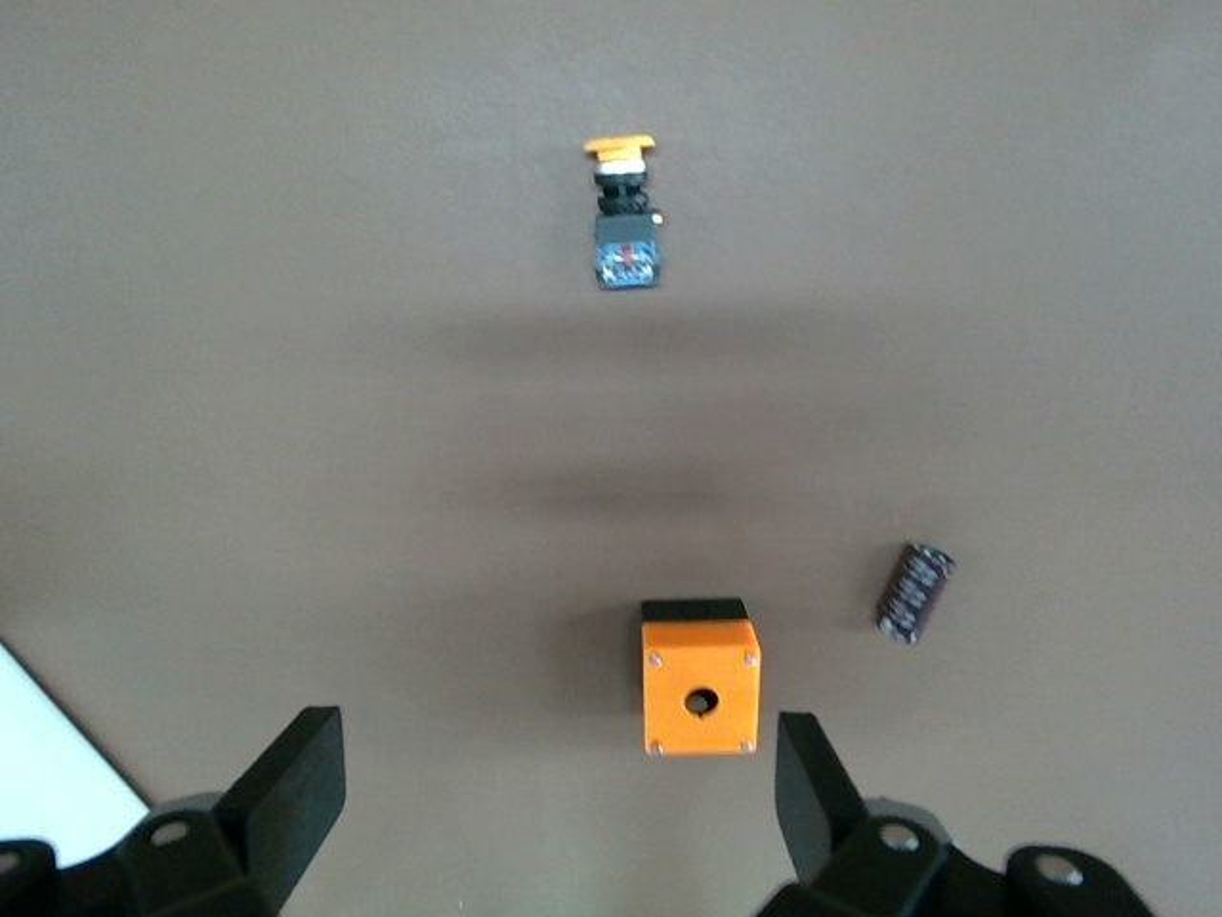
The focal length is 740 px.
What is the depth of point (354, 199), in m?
0.427
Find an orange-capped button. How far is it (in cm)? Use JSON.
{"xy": [625, 211], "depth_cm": 40.5}
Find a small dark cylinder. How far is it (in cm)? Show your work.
Pixel: (915, 589)
Edges: (889, 637), (934, 548)
Span in the image = √((934 − 889)² + (637 − 548)²) = 100 px
True span ≈ 6.6 cm
Distance from the camera = focal length × true span ÷ span in the image = 740 × 6.6 ÷ 100 = 48.8 cm
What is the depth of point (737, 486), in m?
0.483
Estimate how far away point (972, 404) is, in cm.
46.6
